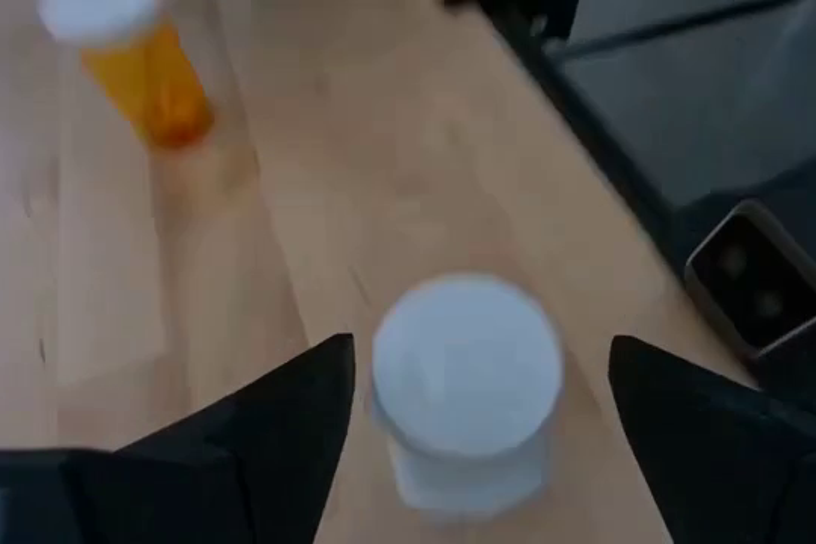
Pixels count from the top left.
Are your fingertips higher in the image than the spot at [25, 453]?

Yes.

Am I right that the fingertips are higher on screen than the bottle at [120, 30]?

No.

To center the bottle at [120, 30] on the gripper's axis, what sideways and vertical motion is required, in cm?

Left by 14.4 cm and up by 8.2 cm.

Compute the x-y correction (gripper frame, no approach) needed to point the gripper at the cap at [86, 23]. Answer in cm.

Left by 15.8 cm and up by 8.5 cm.

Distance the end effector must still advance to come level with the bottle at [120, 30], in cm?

Approx. 12.2 cm.

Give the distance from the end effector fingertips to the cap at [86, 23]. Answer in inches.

Approx. 8.6 in.

